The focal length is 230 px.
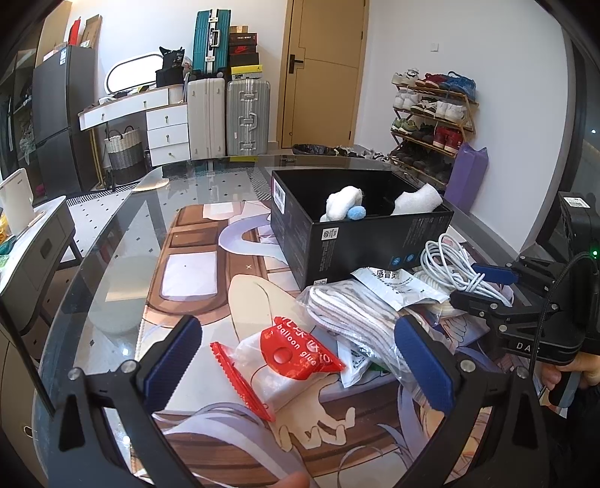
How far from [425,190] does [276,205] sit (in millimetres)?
165

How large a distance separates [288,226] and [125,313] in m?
0.18

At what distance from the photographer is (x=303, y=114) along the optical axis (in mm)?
2140

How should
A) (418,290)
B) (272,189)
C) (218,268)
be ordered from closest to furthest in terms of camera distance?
1. (418,290)
2. (218,268)
3. (272,189)

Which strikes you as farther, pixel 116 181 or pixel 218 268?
pixel 116 181

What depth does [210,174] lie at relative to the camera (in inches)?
17.34

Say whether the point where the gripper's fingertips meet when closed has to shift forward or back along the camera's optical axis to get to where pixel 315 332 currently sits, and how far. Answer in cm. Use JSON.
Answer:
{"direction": "forward", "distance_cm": 4.4}

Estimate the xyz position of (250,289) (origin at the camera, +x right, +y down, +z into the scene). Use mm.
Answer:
(-43, 36, 203)

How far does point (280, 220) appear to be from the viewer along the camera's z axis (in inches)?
9.36

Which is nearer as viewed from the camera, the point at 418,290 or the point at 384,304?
the point at 384,304

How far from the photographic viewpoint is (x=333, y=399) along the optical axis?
130 mm

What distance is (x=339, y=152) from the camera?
79.05 inches

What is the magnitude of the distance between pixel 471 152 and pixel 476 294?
1.36 metres

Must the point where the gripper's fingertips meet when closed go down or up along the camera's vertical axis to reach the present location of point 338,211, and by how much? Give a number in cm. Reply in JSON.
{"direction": "up", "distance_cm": 6.4}

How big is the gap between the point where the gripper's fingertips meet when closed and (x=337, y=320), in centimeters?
3.3

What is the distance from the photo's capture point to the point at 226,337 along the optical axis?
0.16m

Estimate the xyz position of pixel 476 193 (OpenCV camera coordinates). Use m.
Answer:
(1.248, -0.390, 1.227)

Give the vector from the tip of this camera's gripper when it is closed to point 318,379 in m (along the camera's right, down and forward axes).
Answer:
(0.014, 0.054, 0.010)

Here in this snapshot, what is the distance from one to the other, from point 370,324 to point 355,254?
0.07m

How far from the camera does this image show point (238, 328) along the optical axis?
0.17 meters

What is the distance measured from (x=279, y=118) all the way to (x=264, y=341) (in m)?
2.41

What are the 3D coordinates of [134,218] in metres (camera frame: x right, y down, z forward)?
(-0.253, -0.048, 0.289)

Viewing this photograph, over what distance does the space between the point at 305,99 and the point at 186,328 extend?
99.20 inches

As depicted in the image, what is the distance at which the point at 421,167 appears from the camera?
1.45 meters

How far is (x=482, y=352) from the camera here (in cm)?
15.2

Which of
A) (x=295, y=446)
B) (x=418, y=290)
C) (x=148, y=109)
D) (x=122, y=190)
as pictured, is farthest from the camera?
(x=122, y=190)

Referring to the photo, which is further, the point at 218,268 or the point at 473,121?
the point at 473,121
